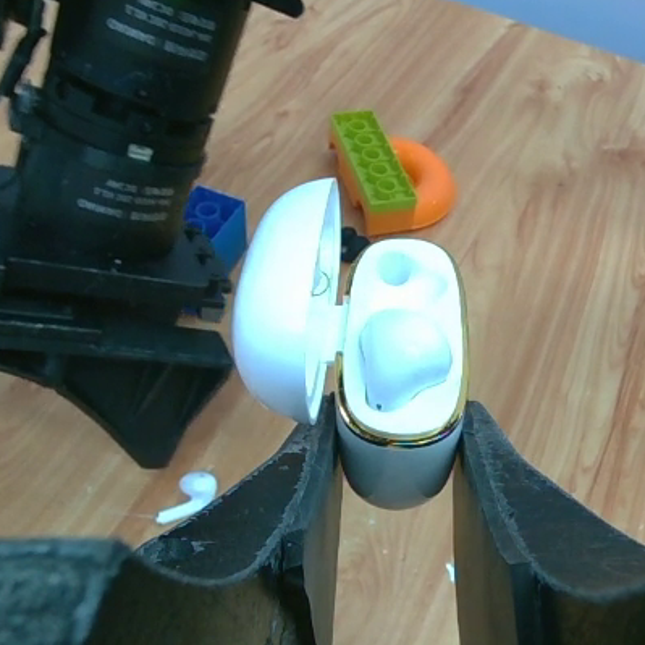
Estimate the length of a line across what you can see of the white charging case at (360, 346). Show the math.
True size ≈ 4.2 cm
Edges: (243, 270), (463, 412)
Size in the image = √((463 - 243)² + (412 - 270)²) = 262 px
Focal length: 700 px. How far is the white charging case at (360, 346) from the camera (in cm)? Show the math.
Distance = focal length × true size / size in the image = 700 × 4.2 / 262 = 11.2 cm
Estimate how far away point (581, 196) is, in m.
0.524
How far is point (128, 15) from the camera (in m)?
0.205
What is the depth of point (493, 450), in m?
0.113
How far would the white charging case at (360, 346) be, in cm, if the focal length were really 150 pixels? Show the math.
Distance = focal length × true size / size in the image = 150 × 4.2 / 262 = 2.4 cm
